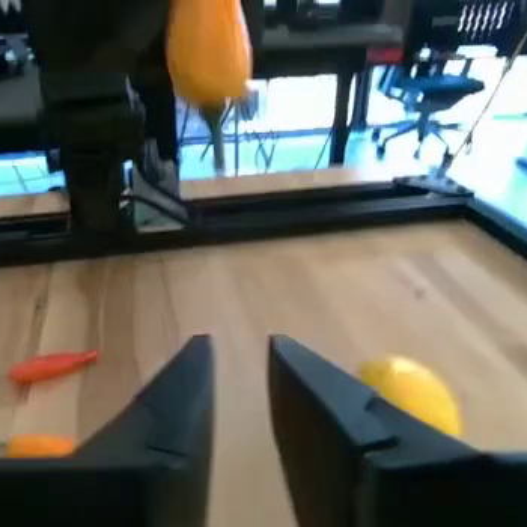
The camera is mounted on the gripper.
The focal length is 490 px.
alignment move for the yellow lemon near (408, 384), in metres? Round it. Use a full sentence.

The in-plane displacement between the gripper axis and the yellow lemon near (408, 384) amounts to 0.09 metres to the right and 0.08 metres down.

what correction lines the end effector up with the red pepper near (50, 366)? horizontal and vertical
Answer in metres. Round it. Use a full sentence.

The sideways and vertical offset from the gripper's axis to the red pepper near (50, 366) is 0.11 metres to the left and 0.12 metres down.

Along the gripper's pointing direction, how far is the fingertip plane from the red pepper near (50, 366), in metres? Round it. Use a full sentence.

Depth-wise, along the approach, the red pepper near (50, 366) lies in front of the fingers by 0.18 metres.

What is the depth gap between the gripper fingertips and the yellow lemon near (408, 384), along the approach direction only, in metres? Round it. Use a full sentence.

To be level with the yellow lemon near (408, 384), the gripper must still advance 0.11 metres.

